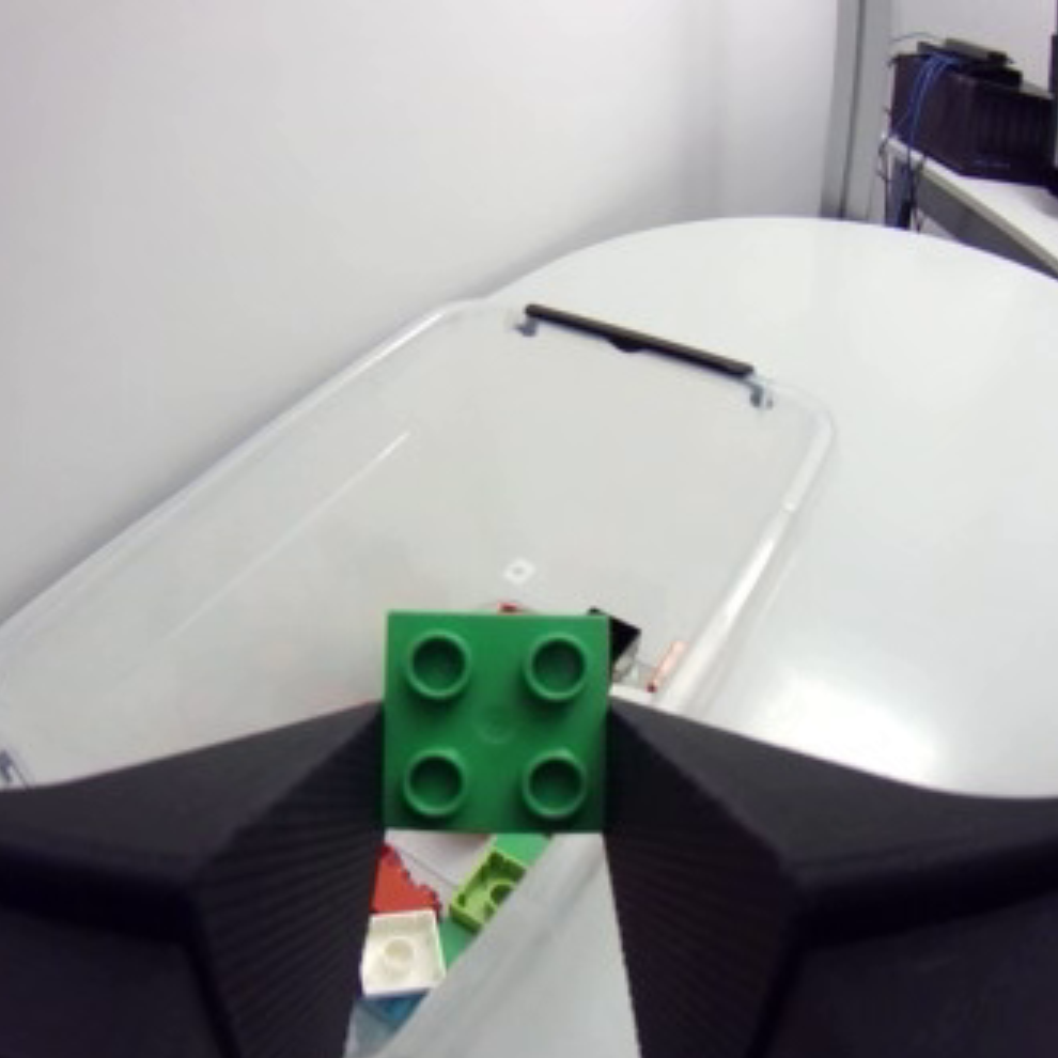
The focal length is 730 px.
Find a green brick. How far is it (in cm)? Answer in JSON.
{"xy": [498, 674], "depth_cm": 9.9}
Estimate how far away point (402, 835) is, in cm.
32.5
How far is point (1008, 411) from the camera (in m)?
0.522
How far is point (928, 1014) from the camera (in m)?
0.031
